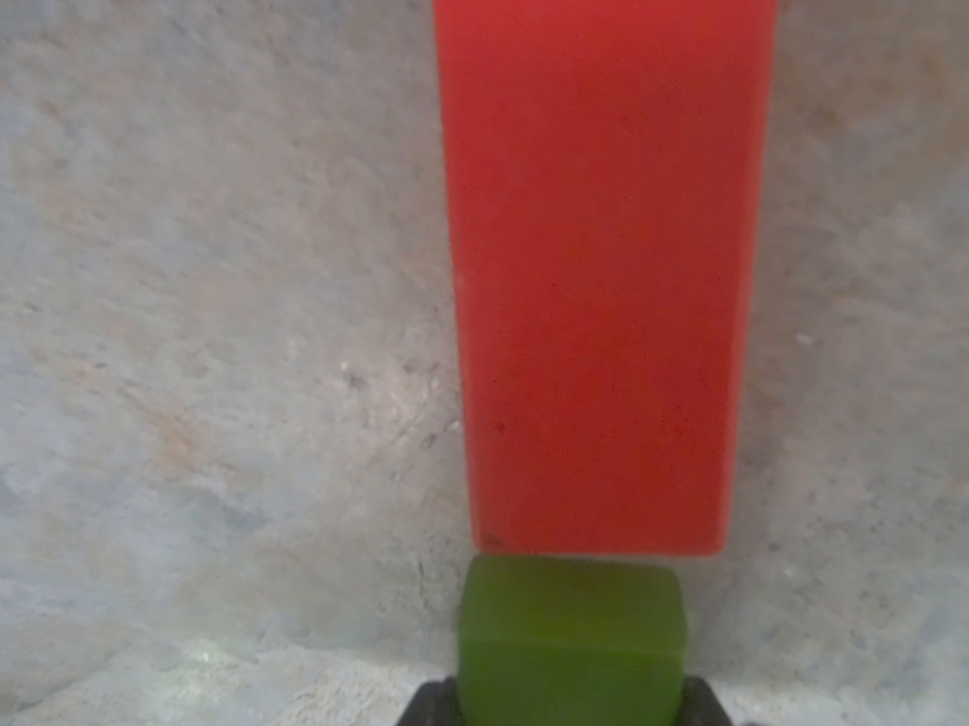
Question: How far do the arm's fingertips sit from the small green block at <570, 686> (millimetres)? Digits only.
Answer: 12

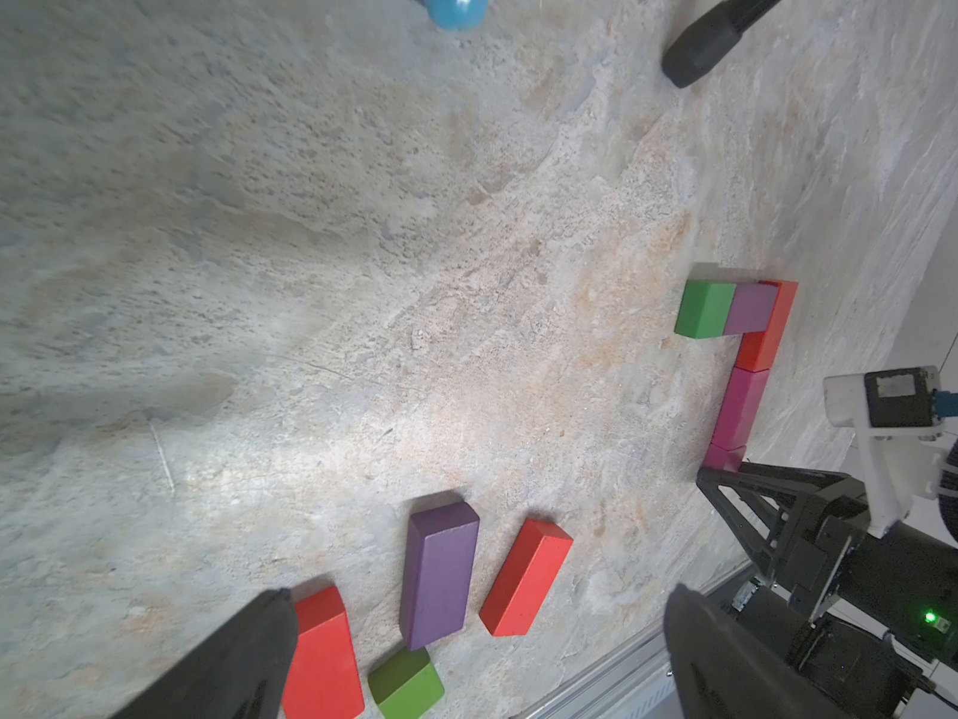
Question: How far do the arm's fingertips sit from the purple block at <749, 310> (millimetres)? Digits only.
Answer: 250

